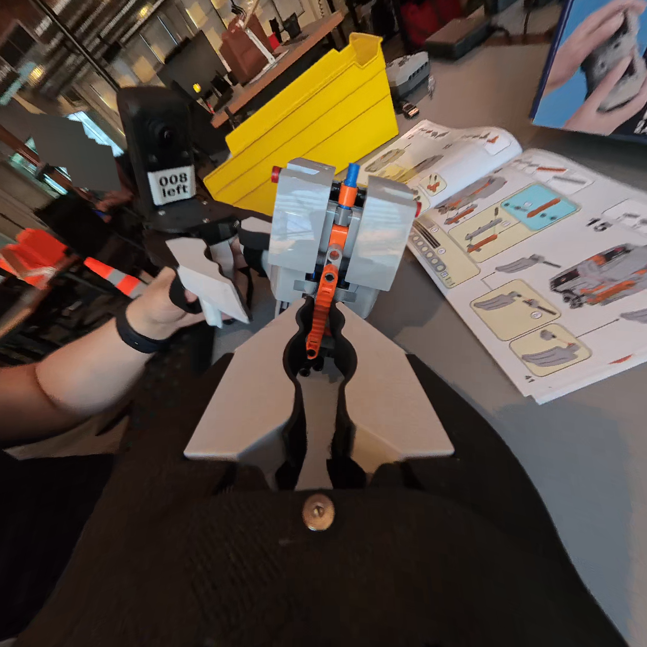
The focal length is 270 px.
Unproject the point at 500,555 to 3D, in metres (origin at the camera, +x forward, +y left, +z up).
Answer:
(0.045, -0.029, -0.038)

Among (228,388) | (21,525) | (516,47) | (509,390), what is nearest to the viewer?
(228,388)

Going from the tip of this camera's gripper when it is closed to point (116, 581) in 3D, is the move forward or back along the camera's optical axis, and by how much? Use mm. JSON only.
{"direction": "back", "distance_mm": 111}

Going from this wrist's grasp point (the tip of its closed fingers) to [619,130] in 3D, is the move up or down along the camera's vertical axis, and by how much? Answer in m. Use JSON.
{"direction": "up", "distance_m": 0.106}

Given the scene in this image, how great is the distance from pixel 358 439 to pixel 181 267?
0.166 m

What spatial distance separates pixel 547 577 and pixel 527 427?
10.5 centimetres

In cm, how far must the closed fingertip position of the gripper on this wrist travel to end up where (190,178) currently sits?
18.6

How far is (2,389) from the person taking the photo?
1.062 ft

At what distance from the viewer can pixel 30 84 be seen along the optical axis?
4.730m

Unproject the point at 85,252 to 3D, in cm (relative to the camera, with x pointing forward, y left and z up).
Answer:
(191.2, 167.4, 50.2)

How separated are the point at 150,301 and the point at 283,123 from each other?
0.276 meters

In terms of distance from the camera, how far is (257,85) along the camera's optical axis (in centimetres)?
127.1

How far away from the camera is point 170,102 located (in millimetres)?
189

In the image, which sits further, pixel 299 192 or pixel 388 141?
pixel 388 141

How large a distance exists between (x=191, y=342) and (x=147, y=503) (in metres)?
0.279

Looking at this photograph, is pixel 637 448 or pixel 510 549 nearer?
pixel 510 549

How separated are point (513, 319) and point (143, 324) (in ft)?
1.107

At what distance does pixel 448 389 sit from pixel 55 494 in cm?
35.2

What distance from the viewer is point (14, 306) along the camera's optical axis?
228.8 cm

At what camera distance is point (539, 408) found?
0.133 m

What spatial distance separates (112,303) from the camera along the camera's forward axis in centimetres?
305.2

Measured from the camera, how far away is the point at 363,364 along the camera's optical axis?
0.090m

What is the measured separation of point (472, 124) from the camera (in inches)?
11.81

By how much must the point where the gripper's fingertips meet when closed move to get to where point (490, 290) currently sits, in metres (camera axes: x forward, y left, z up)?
(0.026, -0.112, 0.008)

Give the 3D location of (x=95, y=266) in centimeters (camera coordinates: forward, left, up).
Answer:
(134.6, 113.2, 28.3)

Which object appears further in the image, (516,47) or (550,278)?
(516,47)

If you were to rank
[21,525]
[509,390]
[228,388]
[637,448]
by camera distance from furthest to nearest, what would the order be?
1. [21,525]
2. [509,390]
3. [637,448]
4. [228,388]
